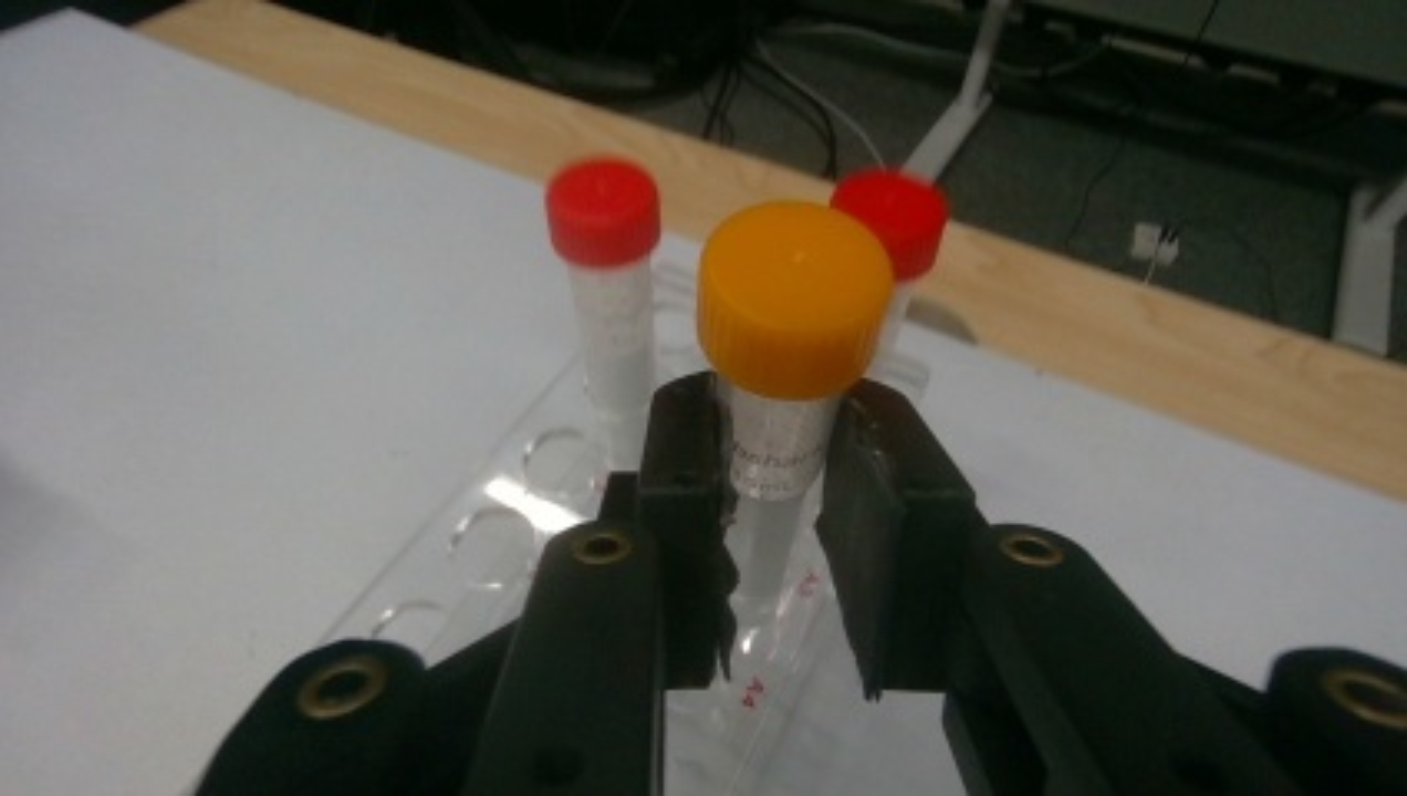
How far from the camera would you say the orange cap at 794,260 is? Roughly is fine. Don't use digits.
six centimetres

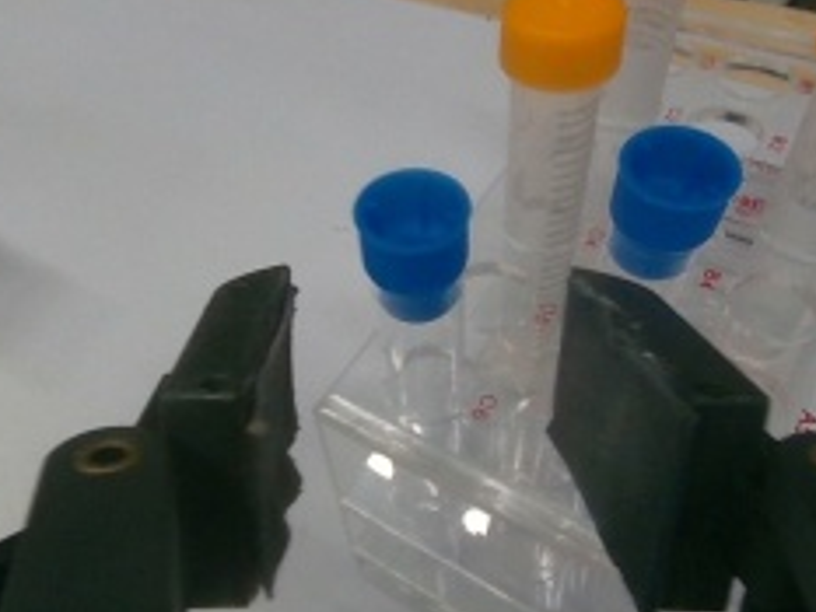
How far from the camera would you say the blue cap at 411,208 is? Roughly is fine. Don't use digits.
eleven centimetres

